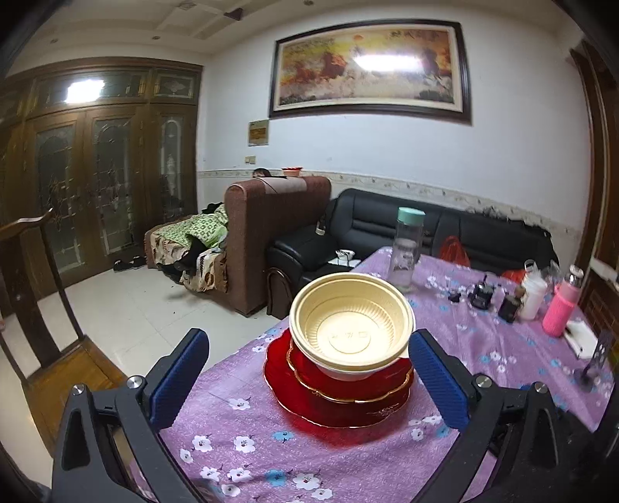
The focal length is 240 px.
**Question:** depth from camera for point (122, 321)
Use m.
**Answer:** About 1.402 m.

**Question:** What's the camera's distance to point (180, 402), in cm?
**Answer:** I'd say 7.2 cm.

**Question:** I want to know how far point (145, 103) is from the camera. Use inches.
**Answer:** About 75.8 in.

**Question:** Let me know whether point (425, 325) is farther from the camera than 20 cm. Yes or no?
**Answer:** Yes.

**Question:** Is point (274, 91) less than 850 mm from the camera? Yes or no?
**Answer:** No.

